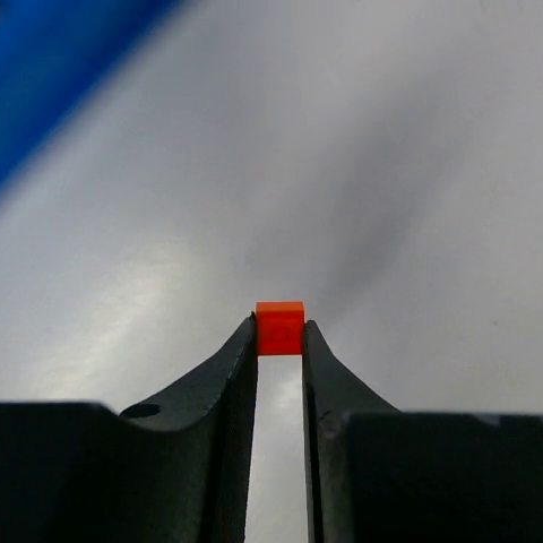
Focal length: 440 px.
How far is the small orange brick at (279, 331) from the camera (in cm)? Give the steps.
Actual size ≈ 1.8 cm
Edges: (279, 302), (279, 354)
Size in the image = 354 - 302 = 52 px
Distance = focal length * actual size / size in the image = 440 * 1.8 / 52 = 15.2 cm
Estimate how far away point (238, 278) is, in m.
0.25
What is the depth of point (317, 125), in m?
0.25
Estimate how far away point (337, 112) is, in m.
0.25
